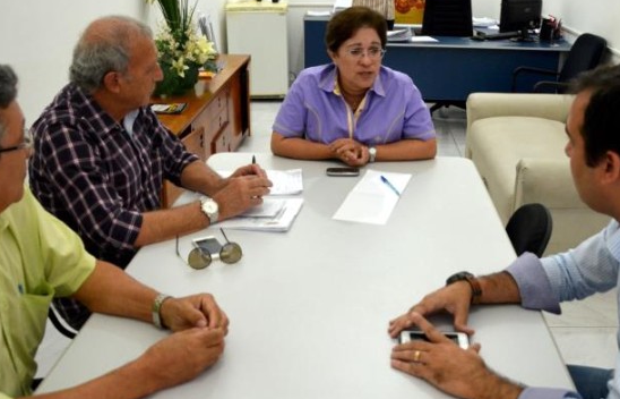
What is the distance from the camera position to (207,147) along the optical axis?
158 inches

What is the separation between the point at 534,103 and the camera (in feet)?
14.4

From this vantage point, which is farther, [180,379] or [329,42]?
[329,42]

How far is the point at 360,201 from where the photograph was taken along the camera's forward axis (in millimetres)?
2122

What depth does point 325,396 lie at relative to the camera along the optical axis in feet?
4.00

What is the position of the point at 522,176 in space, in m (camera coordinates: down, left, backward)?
(-0.11, -0.98, -3.00)

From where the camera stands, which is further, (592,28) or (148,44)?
(592,28)

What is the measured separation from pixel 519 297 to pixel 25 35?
2.16 meters

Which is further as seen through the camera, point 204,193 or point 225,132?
point 225,132

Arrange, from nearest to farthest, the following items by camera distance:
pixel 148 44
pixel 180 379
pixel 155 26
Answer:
1. pixel 180 379
2. pixel 148 44
3. pixel 155 26

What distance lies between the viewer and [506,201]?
130 inches

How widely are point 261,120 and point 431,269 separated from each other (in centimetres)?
448

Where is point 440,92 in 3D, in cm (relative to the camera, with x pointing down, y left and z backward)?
(-93, -114, -568)

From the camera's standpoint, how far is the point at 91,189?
1.82 meters

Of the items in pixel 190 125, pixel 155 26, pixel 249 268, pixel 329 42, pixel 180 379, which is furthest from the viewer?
pixel 155 26

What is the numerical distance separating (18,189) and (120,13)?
107 inches

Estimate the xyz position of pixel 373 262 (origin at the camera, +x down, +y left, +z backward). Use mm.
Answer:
(166, -169, -1726)

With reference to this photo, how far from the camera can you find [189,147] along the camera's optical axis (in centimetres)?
348

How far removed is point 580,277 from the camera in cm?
156

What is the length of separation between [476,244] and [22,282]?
1.16 m

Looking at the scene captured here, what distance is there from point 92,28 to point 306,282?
100 cm

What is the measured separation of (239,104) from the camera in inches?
205

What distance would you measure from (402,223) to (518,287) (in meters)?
0.50
